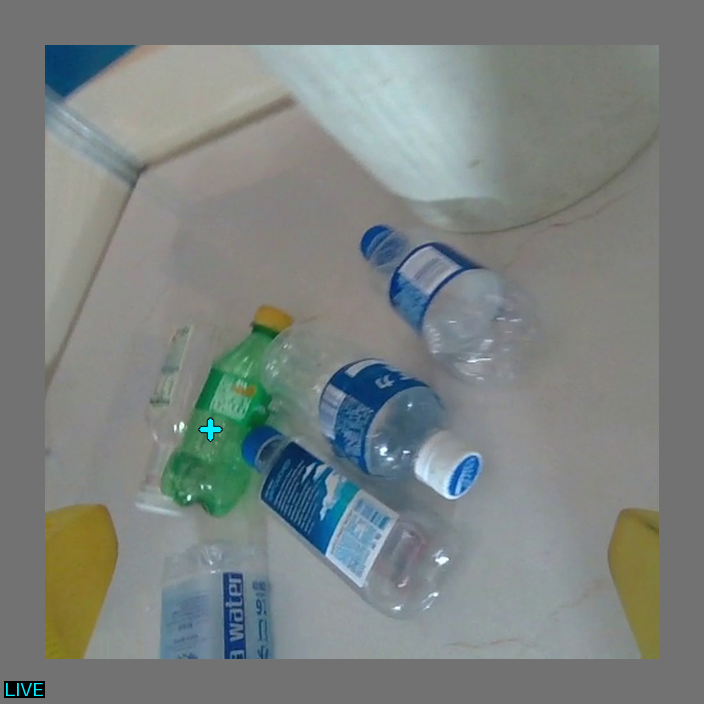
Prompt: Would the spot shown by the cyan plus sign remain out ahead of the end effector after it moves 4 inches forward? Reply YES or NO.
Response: YES

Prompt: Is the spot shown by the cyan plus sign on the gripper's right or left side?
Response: left

